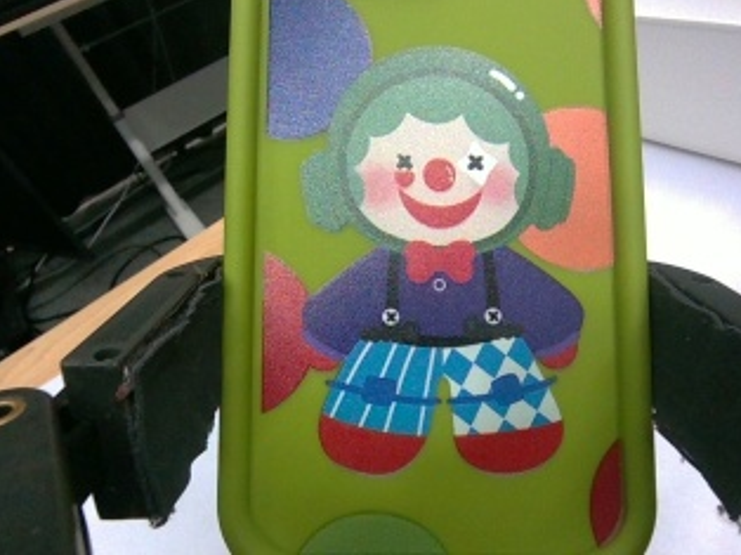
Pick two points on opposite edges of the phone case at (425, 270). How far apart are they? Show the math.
Actual span ≈ 6.8 cm
Endpoints: (225, 270), (645, 270)
Span in the image = 645 - 225 = 420 px
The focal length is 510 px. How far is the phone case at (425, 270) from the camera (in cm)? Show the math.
Distance from the camera = focal length * actual span / span in the image = 510 * 6.8 / 420 = 8.3 cm
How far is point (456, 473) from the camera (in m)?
0.081
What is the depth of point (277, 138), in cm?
8.5
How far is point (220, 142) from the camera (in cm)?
208.3
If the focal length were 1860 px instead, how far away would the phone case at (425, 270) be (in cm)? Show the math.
Distance from the camera = focal length * actual span / span in the image = 1860 * 6.8 / 420 = 30.1 cm
